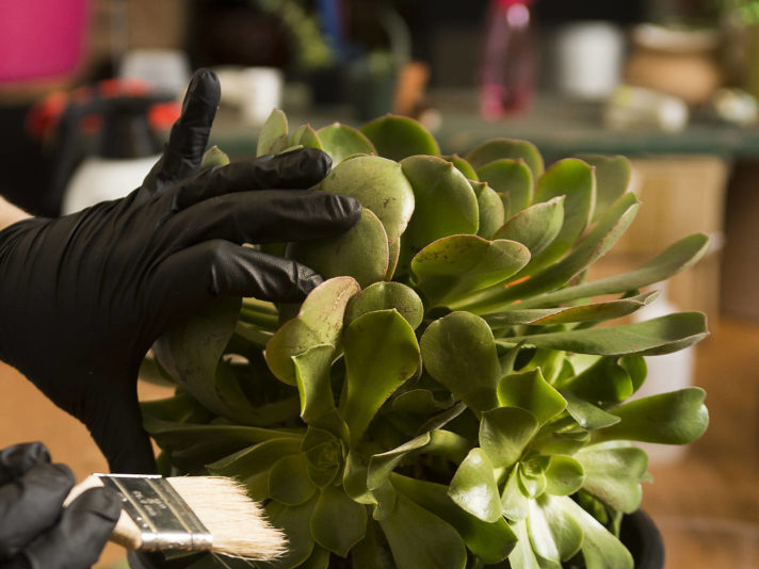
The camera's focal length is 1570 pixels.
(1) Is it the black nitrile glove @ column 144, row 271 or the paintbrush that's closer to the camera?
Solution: Closer: the paintbrush
